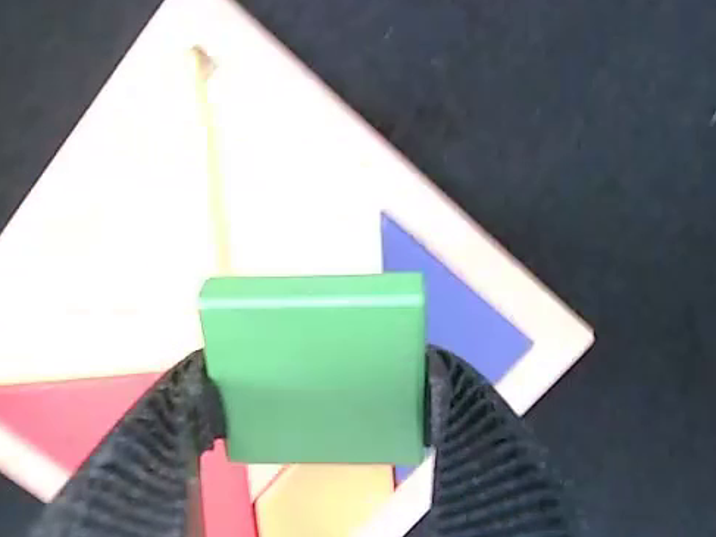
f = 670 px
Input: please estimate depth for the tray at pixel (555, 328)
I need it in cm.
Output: 15.9 cm
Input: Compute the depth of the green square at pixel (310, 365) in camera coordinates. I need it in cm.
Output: 11.7 cm
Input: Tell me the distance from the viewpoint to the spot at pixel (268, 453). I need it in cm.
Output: 12.7 cm
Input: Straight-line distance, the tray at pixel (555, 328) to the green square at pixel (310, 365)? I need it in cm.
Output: 6.9 cm
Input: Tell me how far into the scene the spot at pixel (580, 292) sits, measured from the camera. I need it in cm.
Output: 16.4 cm
